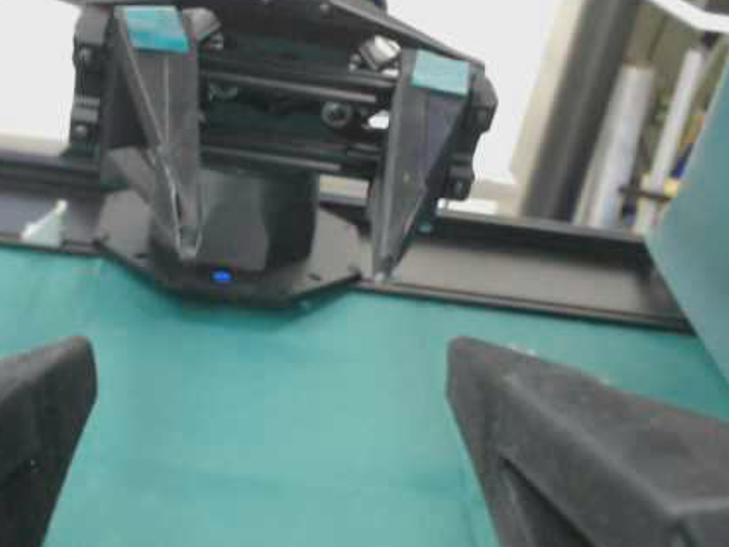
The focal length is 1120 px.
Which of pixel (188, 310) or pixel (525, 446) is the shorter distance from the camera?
pixel (525, 446)
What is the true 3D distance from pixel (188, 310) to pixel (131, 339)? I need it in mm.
61 millimeters
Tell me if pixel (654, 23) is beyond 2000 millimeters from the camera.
yep
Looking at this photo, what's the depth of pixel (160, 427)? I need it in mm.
640 millimeters
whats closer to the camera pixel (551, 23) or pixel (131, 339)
pixel (131, 339)
